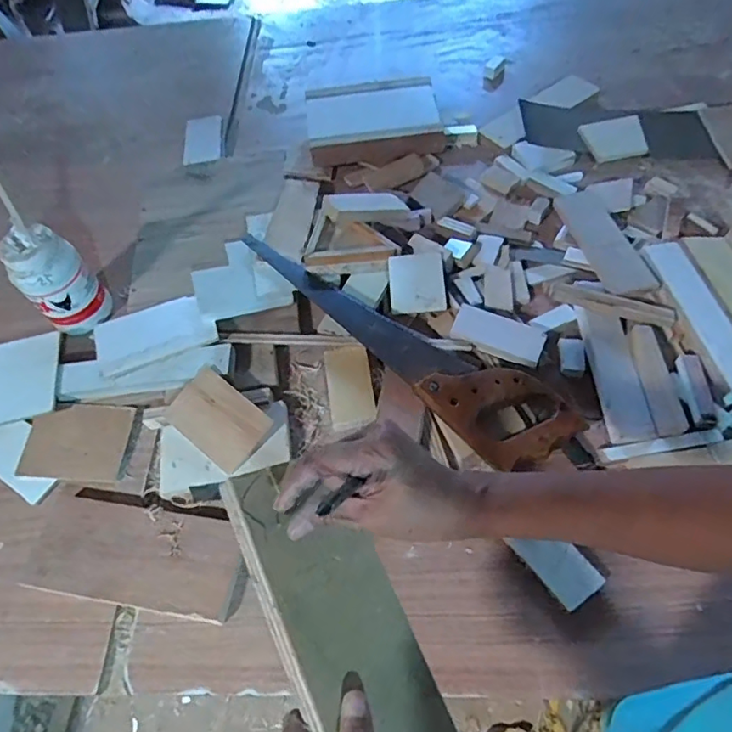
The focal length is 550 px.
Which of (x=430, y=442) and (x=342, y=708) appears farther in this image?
(x=430, y=442)

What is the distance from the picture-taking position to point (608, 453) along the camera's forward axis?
0.55 m

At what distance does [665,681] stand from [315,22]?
124.0cm

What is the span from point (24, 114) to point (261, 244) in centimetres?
72.9

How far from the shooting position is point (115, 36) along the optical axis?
3.762 ft

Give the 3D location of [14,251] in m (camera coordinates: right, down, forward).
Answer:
(-0.405, -0.131, 0.628)

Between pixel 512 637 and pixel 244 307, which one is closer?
pixel 512 637

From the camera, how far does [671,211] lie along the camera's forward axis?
691 mm

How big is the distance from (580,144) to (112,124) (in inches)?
32.16

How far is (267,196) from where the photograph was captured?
80.3cm

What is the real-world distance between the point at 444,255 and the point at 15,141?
895 millimetres

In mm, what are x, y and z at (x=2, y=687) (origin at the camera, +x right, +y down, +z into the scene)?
(-335, 297, 504)

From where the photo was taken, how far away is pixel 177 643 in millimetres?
510

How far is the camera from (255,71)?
3.438 feet

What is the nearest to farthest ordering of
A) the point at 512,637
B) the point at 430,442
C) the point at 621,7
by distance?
the point at 512,637 < the point at 430,442 < the point at 621,7

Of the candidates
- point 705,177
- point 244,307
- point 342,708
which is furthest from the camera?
point 705,177

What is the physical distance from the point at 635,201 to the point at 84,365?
736 mm

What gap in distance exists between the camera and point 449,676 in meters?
0.47

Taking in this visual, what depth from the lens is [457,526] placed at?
328 mm

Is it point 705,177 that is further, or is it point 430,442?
point 705,177

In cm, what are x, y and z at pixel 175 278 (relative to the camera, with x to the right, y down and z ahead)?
(-25.8, -11.9, 74.0)

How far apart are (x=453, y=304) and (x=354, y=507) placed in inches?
15.91

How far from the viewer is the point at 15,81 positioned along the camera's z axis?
108.7cm
